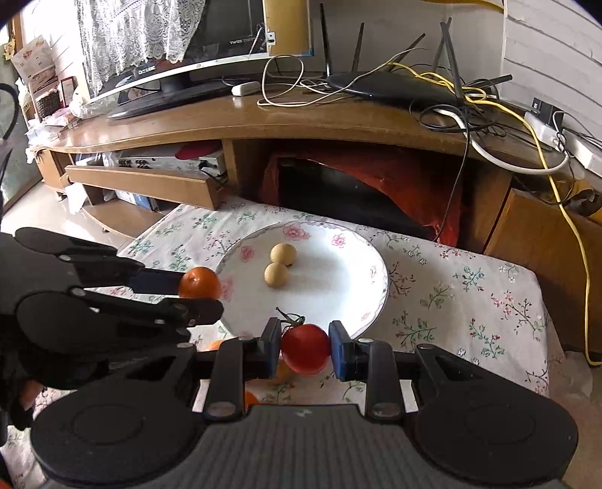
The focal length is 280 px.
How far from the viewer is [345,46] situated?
50.9cm

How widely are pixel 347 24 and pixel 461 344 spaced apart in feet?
2.301

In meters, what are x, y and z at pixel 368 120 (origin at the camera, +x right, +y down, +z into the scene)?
(0.085, -0.185, 0.328)

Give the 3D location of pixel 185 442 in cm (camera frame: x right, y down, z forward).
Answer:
(-2.3, 3.5, 4.2)

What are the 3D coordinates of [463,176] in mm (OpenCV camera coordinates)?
(317, -168, 472)

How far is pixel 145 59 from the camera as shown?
0.512 metres

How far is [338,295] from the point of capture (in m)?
0.300

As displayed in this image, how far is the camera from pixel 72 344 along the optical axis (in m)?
0.076

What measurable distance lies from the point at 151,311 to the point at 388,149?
1.397 feet

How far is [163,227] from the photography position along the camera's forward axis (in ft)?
1.355

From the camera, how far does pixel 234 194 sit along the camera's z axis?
0.467 m

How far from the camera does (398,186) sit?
40.4 cm

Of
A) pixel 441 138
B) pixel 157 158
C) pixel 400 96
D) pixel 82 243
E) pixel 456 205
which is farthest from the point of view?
pixel 157 158

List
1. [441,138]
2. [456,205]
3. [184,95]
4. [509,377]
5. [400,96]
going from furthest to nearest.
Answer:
1. [184,95]
2. [456,205]
3. [400,96]
4. [441,138]
5. [509,377]

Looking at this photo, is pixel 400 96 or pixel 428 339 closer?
pixel 428 339

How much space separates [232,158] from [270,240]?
0.173 meters

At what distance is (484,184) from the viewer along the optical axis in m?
0.392

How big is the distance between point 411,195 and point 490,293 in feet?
0.666

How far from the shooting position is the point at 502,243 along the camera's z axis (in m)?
0.302

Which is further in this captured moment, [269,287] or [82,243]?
[269,287]

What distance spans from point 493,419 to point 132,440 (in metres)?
0.078

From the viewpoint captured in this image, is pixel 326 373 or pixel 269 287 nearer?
pixel 326 373

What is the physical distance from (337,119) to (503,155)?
22.2cm
